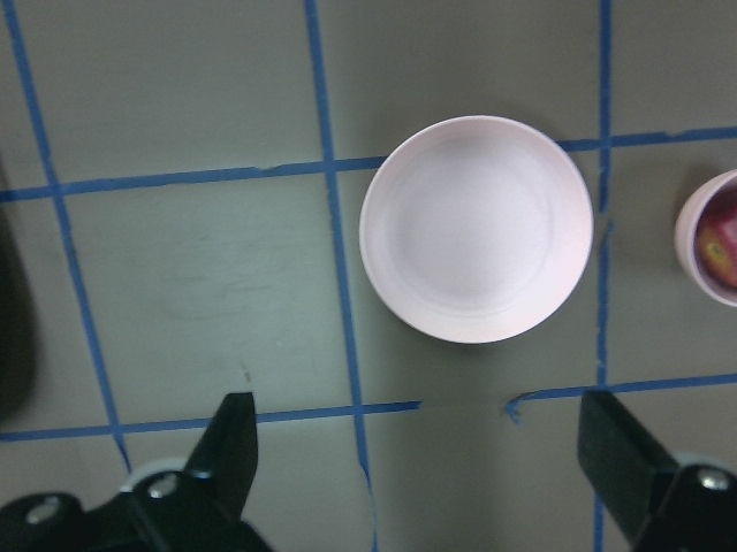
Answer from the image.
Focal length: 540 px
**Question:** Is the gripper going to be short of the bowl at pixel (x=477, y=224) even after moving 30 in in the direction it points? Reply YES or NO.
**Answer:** NO

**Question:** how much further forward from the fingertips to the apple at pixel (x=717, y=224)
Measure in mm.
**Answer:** 313 mm

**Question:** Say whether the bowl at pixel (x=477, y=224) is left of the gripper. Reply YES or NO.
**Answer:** NO

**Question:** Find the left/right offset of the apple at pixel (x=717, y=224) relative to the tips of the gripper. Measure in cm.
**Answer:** Right 27.0 cm

